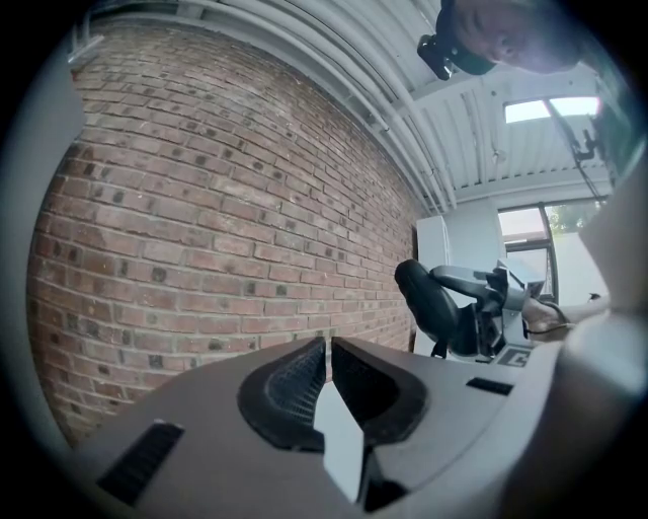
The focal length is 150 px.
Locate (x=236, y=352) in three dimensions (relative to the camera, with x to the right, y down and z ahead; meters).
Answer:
(-0.273, 0.281, 0.379)

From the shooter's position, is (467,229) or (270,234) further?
(467,229)

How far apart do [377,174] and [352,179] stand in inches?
14.88

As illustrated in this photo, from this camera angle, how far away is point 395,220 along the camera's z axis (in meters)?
1.176

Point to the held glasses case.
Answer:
(428, 303)

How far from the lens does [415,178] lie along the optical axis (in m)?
1.766

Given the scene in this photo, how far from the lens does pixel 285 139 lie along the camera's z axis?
21.42 inches

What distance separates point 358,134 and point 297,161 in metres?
0.771

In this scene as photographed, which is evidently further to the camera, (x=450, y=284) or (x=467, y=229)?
(x=467, y=229)

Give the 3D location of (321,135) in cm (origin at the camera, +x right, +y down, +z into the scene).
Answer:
(-2.7, -67.8, 69.3)

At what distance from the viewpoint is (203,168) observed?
347 mm

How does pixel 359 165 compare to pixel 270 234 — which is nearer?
pixel 270 234

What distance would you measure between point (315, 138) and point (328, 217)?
43.9cm

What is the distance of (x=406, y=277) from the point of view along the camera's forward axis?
23.4cm

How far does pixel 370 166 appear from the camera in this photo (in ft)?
3.280

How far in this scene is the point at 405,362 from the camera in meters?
0.062

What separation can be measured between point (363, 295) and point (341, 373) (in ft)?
2.470

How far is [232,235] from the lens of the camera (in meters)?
0.408
